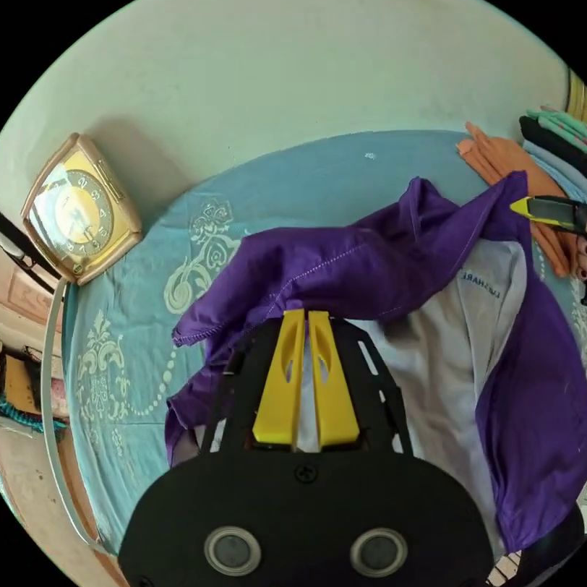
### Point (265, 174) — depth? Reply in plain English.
The camera is 448 mm from point (265, 174).

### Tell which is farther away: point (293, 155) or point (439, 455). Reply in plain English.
Point (293, 155) sits farther back.

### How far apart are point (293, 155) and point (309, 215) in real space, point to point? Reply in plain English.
~236 mm

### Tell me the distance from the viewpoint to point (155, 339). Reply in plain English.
324 mm, roughly.

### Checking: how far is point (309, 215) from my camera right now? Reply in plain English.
Somewhere near 363 mm.

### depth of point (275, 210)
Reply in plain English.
386 mm from the camera.

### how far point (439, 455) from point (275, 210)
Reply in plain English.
Around 474 mm, point to point.

